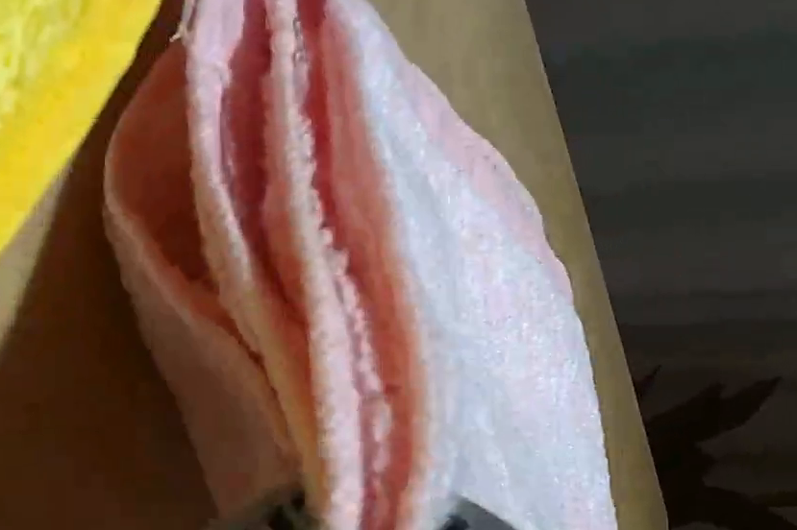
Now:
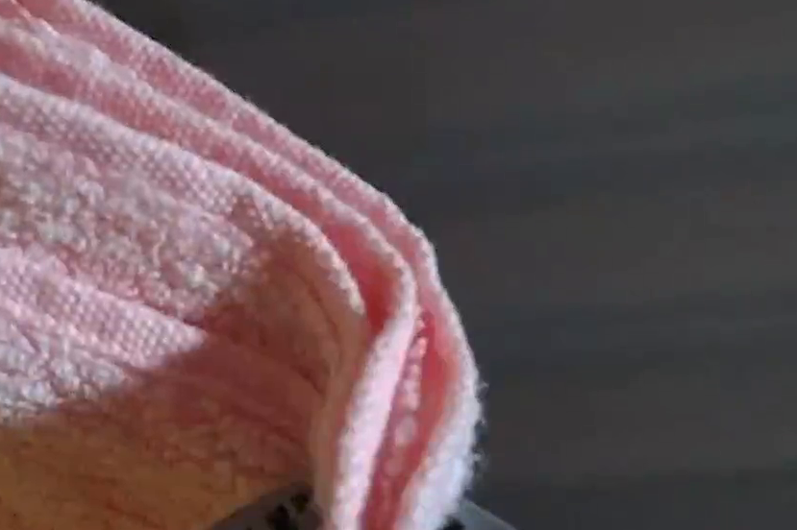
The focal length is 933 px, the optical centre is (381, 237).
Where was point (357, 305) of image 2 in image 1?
moved
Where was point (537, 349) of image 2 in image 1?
out of view
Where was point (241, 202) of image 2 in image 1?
moved
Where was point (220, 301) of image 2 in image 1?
moved
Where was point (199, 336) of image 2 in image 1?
moved
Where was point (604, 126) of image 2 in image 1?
out of view
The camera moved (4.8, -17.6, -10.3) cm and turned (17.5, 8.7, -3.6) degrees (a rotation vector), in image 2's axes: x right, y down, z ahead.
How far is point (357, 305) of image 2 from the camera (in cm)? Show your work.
Same point in image 1: it moved, so can't triangulate
Depth ~ 12.6 cm
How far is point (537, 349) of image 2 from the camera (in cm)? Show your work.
Same point in image 1: out of view, so can't triangulate
Depth ~ 102.0 cm
